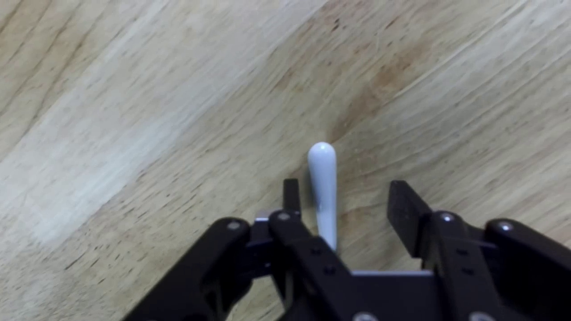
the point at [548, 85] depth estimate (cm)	15.0
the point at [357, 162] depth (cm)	16.5
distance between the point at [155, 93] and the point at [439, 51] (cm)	13.2
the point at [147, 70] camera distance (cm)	15.2
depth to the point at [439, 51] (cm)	14.6
